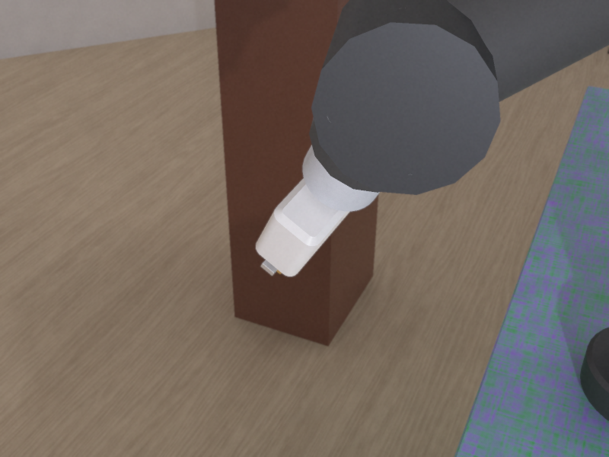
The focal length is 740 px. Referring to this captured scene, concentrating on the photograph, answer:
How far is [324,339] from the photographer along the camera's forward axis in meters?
1.76

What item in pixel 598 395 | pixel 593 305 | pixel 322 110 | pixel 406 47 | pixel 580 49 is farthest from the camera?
pixel 593 305

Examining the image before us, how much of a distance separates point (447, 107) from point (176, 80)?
9.586 feet

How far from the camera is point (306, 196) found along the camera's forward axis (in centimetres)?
49.3

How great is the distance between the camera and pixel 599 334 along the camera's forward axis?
2.205 feet

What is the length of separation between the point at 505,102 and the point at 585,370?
2469mm

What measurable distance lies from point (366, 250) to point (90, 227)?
2.829 ft

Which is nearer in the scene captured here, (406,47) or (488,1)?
(406,47)

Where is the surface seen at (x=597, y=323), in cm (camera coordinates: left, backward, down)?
(-29.4, -73.9, 9.5)

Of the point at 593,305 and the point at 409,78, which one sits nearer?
the point at 409,78

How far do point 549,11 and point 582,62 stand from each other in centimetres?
324.7

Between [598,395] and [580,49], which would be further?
[598,395]

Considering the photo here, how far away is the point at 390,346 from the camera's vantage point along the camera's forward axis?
177.1 cm

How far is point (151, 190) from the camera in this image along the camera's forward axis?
2.38 metres

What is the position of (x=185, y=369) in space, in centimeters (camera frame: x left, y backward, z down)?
(27.6, -170.3, 32.7)

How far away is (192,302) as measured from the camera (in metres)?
1.91

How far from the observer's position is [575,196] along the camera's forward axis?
3.103 feet

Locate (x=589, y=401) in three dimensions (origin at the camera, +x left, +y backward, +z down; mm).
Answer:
(-250, -645, 152)

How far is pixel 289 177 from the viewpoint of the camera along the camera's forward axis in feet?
5.10

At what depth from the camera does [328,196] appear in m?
0.48

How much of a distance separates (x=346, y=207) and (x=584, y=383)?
1.032 ft

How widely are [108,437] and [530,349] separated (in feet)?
3.57

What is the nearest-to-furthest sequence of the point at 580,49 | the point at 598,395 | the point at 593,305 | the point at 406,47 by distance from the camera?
the point at 406,47 → the point at 580,49 → the point at 598,395 → the point at 593,305
